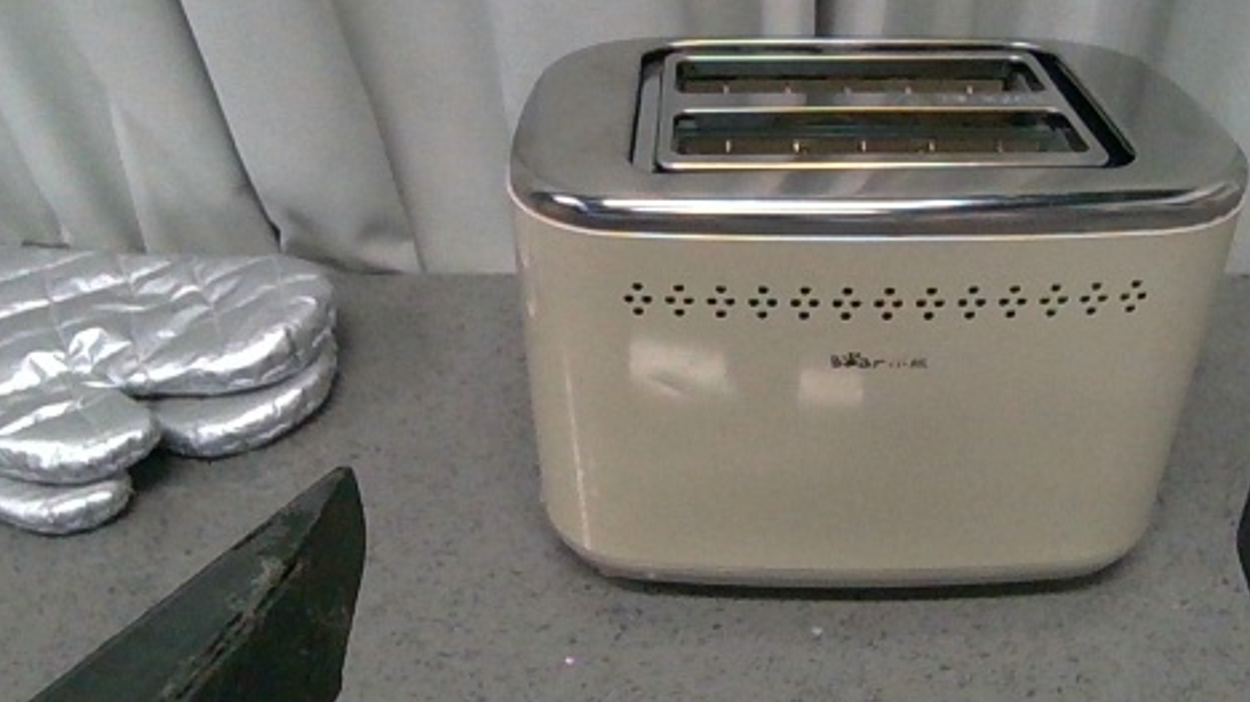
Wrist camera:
How wide does the toaster measure? Answer in cm. Tell me briefly. Answer: The toaster measures 23 cm across.
The toaster is how far from the camera? Answer in cm. Tell me briefly. Answer: The camera depth at the toaster is 33 cm.
